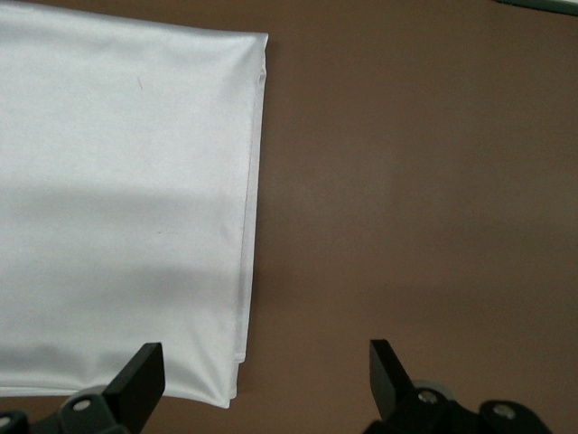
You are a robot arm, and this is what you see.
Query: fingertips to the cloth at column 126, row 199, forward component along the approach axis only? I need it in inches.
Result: 6.7 in.
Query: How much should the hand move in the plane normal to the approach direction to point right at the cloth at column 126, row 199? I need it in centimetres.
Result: Left by 14.1 cm, up by 5.8 cm.
